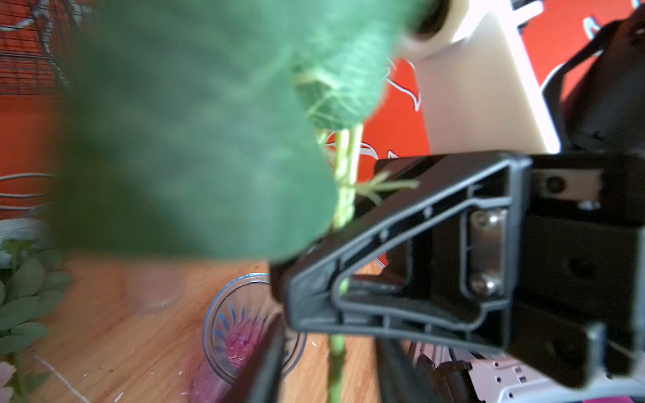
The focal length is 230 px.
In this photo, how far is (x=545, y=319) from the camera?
0.226 ft

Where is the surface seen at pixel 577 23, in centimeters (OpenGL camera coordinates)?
(43.0, 27.4, -38.7)

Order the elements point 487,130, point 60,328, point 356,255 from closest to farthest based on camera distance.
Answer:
point 356,255, point 487,130, point 60,328

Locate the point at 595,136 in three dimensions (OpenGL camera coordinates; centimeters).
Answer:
(13.3, 2.7, -11.2)

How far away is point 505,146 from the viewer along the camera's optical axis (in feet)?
0.299

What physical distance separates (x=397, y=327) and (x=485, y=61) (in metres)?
0.093

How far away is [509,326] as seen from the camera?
76mm

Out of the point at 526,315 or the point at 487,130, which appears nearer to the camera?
the point at 526,315

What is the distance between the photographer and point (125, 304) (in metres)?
0.368

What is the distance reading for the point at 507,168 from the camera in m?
0.069

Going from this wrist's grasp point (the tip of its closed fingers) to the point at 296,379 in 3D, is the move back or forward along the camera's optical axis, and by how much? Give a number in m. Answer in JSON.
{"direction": "forward", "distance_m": 0.294}

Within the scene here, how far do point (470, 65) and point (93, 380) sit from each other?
1.658 feet

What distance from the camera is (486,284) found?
0.242 ft

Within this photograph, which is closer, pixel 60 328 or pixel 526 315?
pixel 526 315

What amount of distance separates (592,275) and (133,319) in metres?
0.512

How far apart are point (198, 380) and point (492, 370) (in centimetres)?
43.6

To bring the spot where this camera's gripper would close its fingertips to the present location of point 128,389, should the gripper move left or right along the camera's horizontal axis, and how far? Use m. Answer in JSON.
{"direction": "left", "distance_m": 0.269}

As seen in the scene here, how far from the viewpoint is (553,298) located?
2.83 inches

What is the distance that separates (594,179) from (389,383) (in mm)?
84

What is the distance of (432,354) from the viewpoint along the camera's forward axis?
39.2cm

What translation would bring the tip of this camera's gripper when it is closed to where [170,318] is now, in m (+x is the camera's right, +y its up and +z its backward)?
(-0.264, -0.145, -0.285)

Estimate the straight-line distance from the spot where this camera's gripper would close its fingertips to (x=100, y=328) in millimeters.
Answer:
438

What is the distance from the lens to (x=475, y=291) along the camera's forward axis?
77mm

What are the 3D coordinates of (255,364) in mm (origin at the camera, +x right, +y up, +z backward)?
(-22, -49, -70)

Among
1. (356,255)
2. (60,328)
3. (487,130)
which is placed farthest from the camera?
(60,328)

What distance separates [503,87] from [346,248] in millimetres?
82
